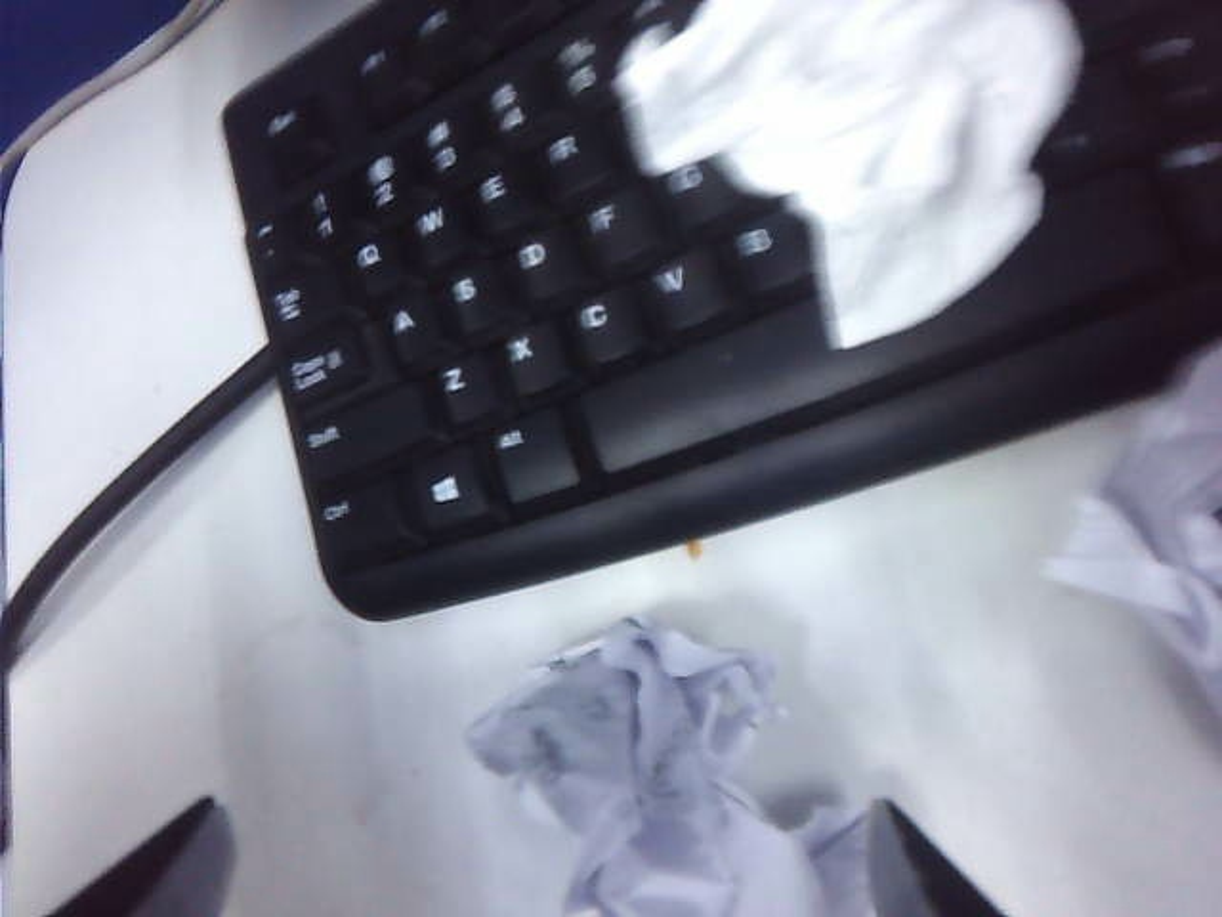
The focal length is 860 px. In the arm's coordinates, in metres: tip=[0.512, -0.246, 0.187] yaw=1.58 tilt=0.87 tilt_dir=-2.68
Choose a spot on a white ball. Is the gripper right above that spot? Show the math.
White ball: pixel (642, 765)
Where the gripper would land: (785, 758)
Offset right in the image ≈ -0.026 m
Offset up in the image ≈ -0.002 m
Image right, in the arm's axes = (cos(yaw), sin(yaw)) = (cos(1.58), sin(1.58)) = (-0.009, 1.000)
Image up, in the arm's axes = (-sin(yaw), cos(yaw)) = (-1.000, -0.009)
Move = offset right * image right + offset up * image up = -0.026 * (-0.009, 1.000) + (-0.002) * (-1.000, -0.009) = (0.002, -0.026) m
New position = tip + move = (0.512, -0.246) + (0.002, -0.026) = (0.514, -0.272) m
Length of the move = sqrt(0.002^2 + (-0.026)^2) = 0.026 m
Lined up (within 0.02 m)? 0.026 >= 0.02, so no
